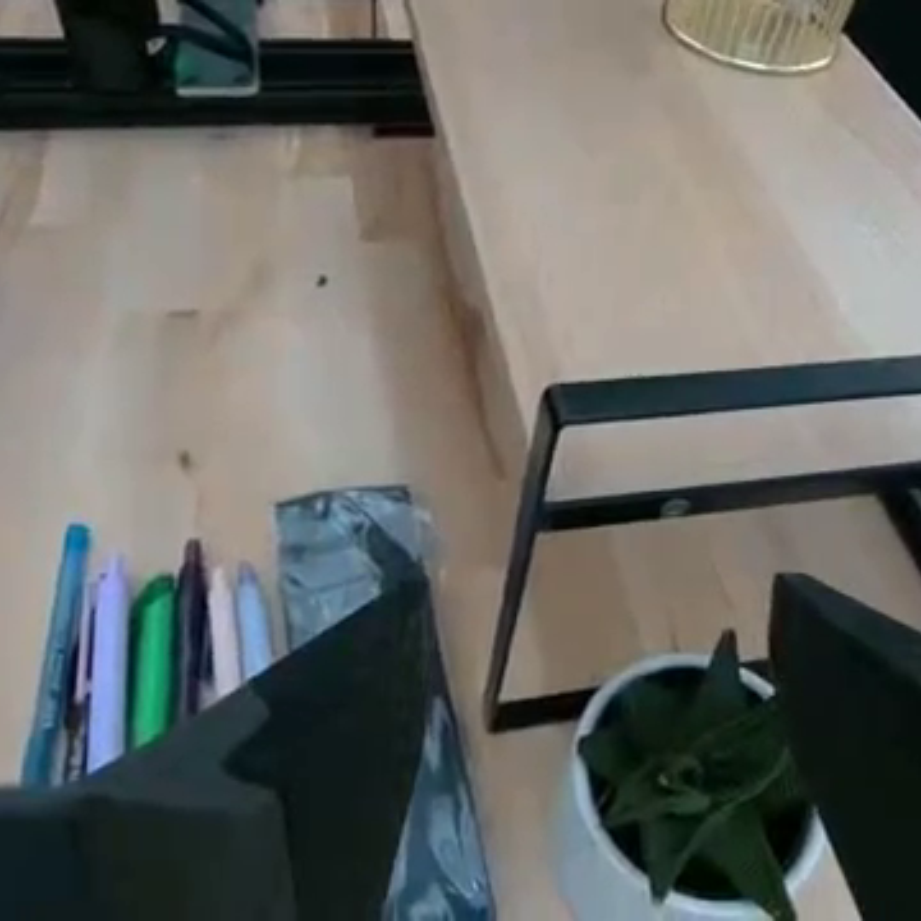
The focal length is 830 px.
TCP lateral offset to the small white potted plant at (692, 781) (m) = right 0.04
fingertips to the small white potted plant at (692, 781) along approach axis (m) = 0.09
Wrist-cam up/down from the gripper's centerline toward the small white potted plant at (692, 781) = down
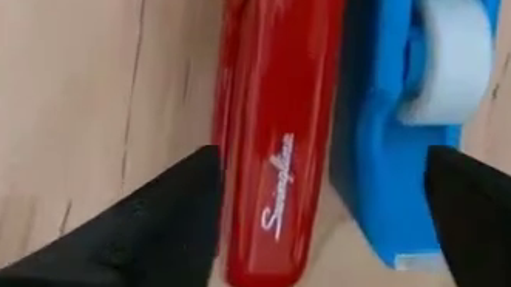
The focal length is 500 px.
TCP lateral offset to the blue tape dispenser (m) = right 0.04
fingertips to the red stapler along approach axis (m) = 0.06
Wrist-cam up/down from the gripper's centerline toward the red stapler = up
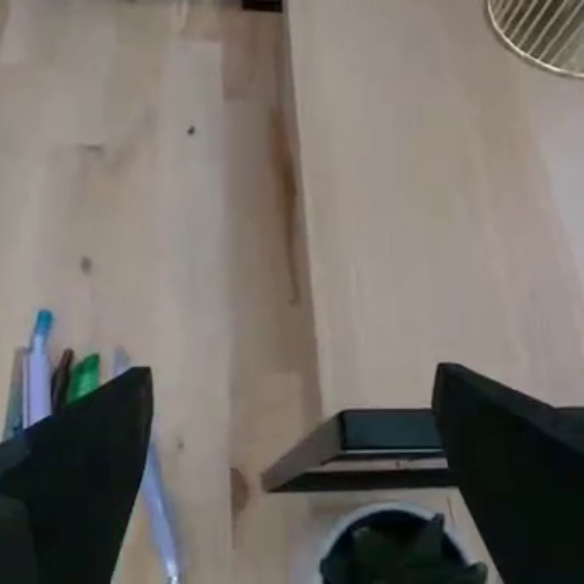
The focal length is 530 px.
TCP lateral offset to the small potted plant at (395, 544) (m) = right 0.05
fingertips to the small potted plant at (395, 544) along approach axis (m) = 0.07
Wrist-cam up/down from the gripper's centerline toward the small potted plant at (395, 544) = down
